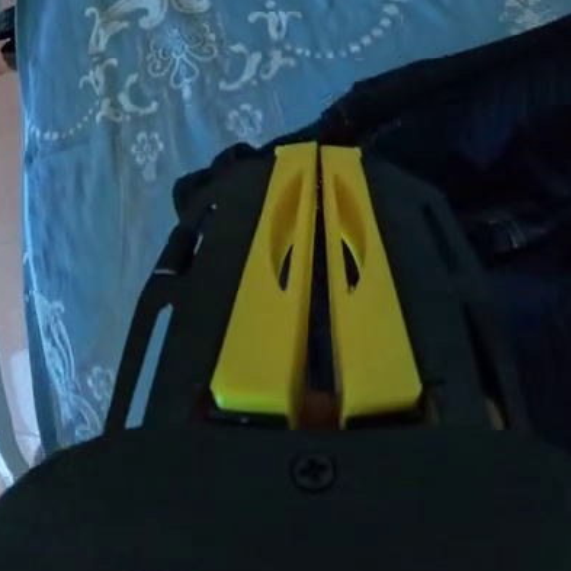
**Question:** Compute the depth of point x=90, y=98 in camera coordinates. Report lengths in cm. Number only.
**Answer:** 40.7

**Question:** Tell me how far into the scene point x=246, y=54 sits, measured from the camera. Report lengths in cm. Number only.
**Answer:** 36.9

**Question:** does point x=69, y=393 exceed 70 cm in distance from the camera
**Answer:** No

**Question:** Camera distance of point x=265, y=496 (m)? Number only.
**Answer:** 0.056

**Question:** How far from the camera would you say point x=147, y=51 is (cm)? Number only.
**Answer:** 39.1

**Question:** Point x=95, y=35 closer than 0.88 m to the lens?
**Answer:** Yes

